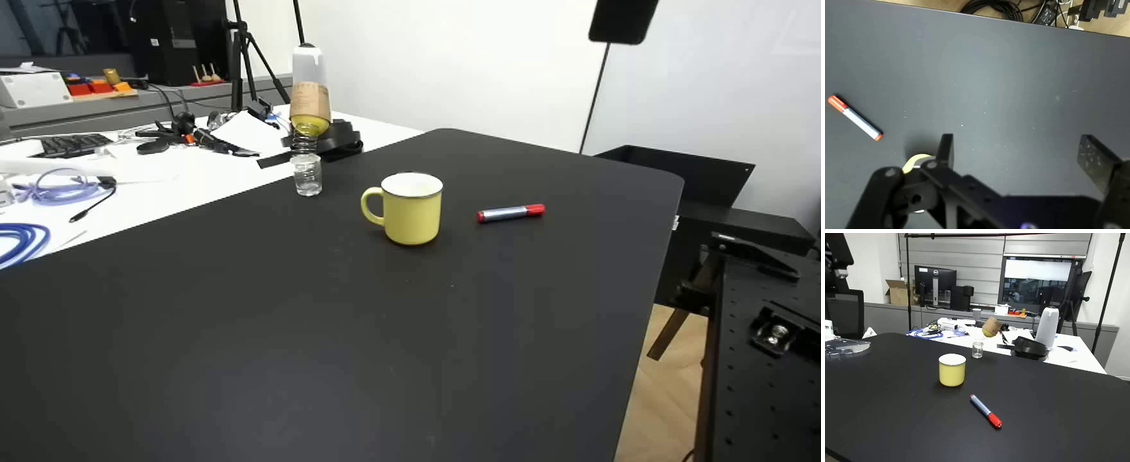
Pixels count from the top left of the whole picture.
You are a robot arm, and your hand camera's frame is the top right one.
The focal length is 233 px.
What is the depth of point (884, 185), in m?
0.10
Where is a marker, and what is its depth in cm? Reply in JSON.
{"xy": [856, 118], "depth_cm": 49.1}
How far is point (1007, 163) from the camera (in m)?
0.51
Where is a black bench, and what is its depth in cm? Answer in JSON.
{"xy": [1007, 79], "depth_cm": 43.8}
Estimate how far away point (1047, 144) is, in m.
0.48
